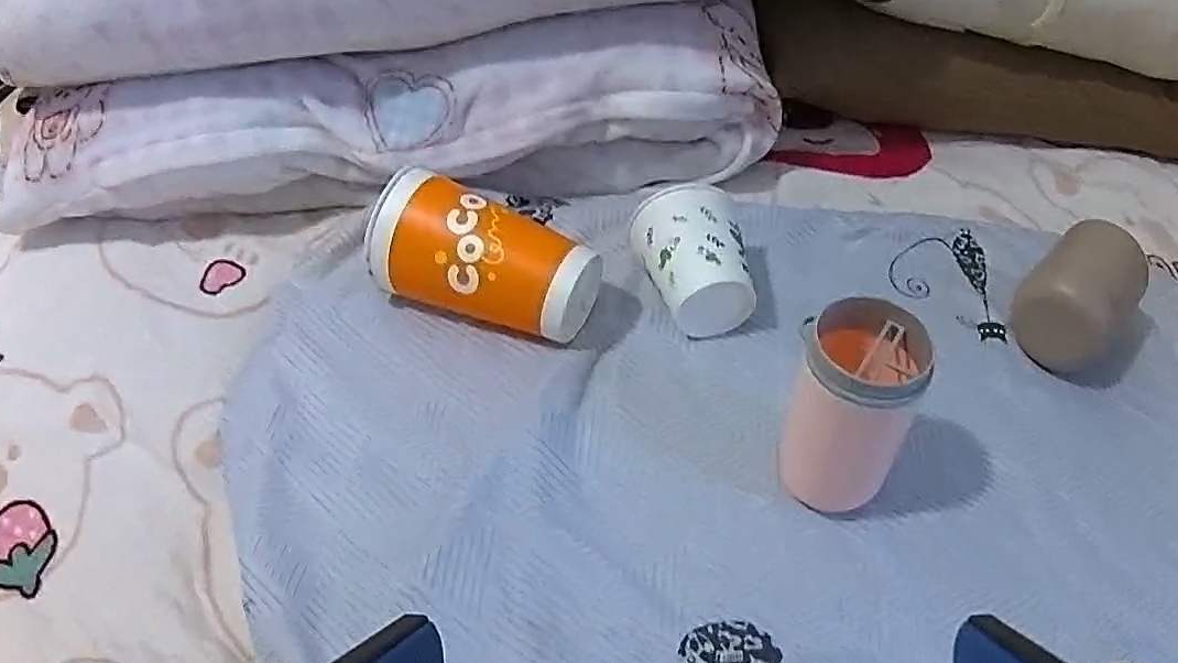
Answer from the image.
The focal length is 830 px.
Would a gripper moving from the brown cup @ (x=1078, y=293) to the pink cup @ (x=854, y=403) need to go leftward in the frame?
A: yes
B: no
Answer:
A
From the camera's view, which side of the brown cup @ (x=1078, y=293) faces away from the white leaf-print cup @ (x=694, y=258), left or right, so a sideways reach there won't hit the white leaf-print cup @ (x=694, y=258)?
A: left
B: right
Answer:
B
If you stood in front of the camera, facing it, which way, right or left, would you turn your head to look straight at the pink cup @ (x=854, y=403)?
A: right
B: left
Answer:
B
